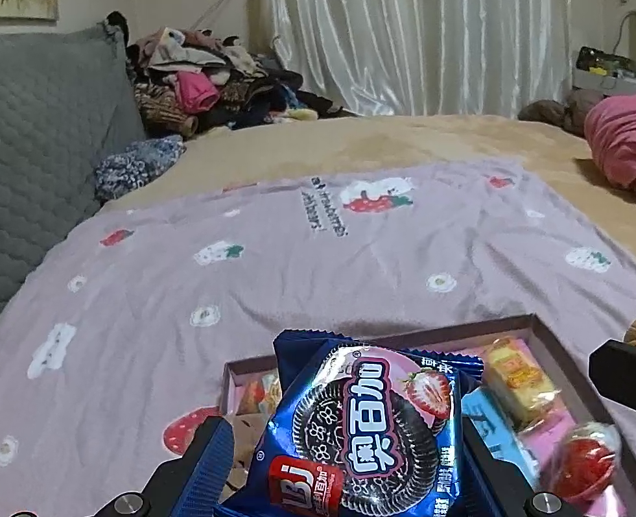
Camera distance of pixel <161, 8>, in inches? Roughly 78.9 in.
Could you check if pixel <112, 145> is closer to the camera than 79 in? Yes
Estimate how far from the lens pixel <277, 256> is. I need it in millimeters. That's 533 mm.
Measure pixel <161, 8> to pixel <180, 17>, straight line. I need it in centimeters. The distance is about 15.4 cm.
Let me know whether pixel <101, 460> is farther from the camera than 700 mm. No
